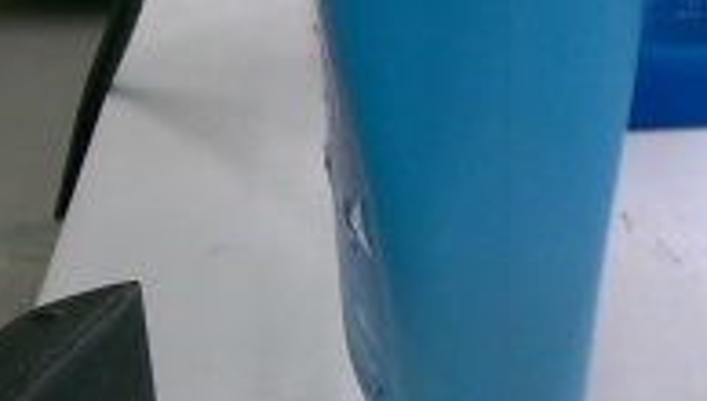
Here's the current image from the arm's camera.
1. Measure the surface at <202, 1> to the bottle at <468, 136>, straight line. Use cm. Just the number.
42.1
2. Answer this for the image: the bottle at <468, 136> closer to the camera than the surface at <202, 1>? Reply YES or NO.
YES
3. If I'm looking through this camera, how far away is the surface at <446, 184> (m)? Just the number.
0.099
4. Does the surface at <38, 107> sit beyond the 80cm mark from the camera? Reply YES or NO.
YES
